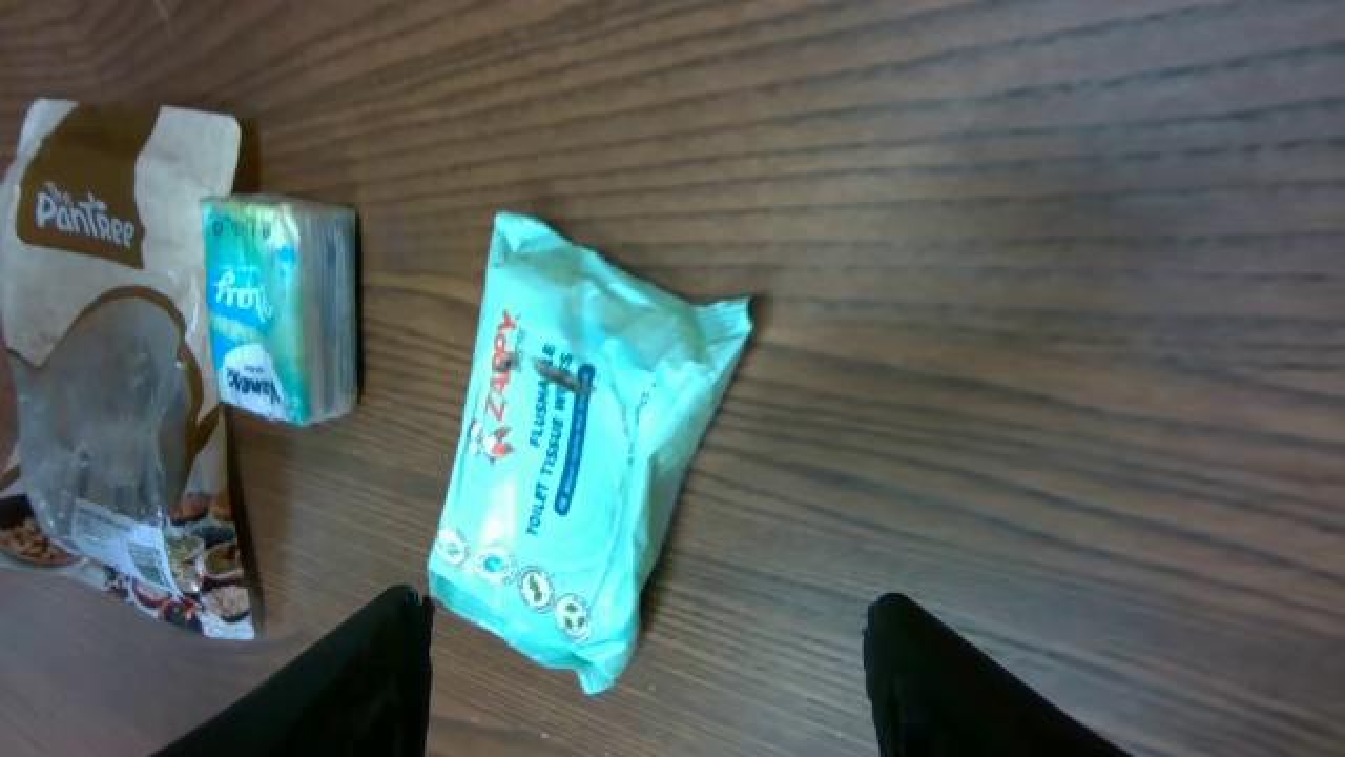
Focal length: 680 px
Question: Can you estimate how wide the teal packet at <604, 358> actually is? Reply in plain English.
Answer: The width across the teal packet at <604, 358> works out to 0.066 m.

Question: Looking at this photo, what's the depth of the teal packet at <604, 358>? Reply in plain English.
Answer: The teal packet at <604, 358> lies at roughly 0.174 m from the camera.

